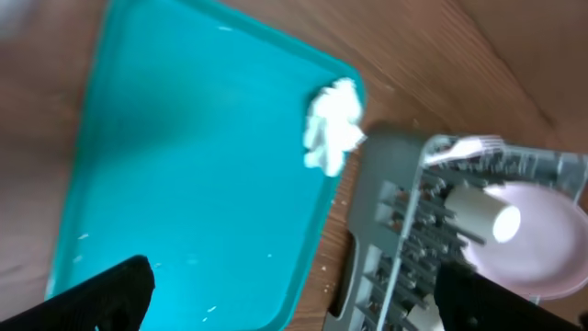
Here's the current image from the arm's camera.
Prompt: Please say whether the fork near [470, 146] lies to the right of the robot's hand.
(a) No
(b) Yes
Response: (b) Yes

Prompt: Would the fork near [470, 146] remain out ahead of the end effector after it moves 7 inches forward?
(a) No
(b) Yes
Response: (b) Yes

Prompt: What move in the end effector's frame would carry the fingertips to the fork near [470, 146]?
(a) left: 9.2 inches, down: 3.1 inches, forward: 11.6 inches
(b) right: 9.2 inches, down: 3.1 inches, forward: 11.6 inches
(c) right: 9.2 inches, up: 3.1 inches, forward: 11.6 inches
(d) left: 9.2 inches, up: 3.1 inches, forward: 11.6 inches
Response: (b) right: 9.2 inches, down: 3.1 inches, forward: 11.6 inches

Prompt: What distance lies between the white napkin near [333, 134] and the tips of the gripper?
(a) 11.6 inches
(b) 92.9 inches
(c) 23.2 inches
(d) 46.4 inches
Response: (a) 11.6 inches

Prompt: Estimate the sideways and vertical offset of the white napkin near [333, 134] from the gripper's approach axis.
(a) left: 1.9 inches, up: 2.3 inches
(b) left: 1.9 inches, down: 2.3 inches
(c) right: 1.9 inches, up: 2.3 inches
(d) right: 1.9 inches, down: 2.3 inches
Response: (d) right: 1.9 inches, down: 2.3 inches

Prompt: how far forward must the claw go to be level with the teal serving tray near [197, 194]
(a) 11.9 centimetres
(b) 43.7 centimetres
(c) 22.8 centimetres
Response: (c) 22.8 centimetres

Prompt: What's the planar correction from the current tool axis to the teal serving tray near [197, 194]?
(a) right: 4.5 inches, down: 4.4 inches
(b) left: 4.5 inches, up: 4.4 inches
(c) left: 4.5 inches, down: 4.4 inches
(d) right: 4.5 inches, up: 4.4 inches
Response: (c) left: 4.5 inches, down: 4.4 inches

